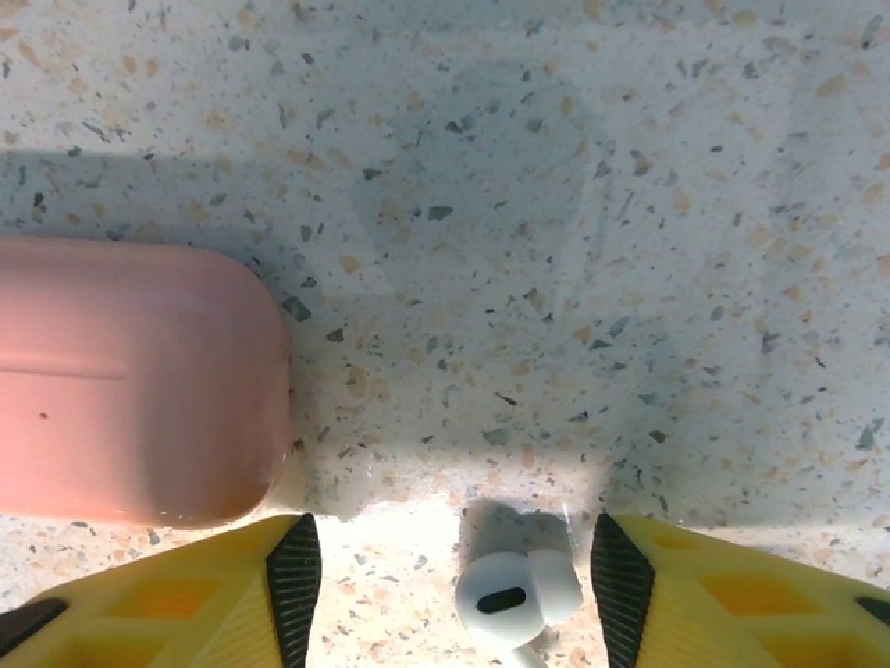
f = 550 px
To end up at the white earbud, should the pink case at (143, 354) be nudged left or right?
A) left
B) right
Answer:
B
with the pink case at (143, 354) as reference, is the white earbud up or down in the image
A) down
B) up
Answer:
A
